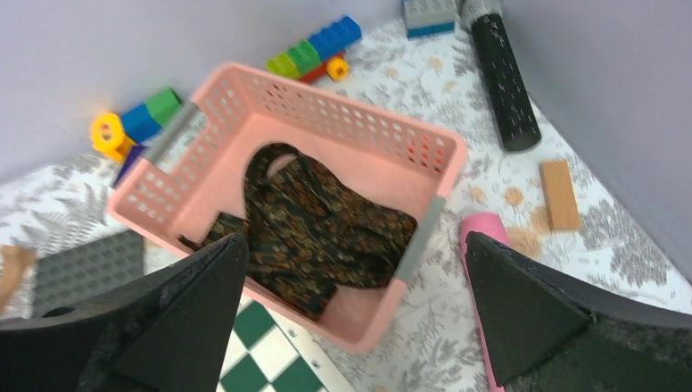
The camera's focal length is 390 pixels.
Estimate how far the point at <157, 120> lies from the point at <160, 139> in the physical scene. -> 11.8 cm
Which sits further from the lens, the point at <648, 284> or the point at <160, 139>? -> the point at <160, 139>
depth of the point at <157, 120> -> 50.7 cm
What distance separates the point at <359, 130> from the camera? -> 41.8 cm
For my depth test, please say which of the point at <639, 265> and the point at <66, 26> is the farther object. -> the point at <66, 26>
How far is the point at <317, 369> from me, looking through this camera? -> 35.9 cm
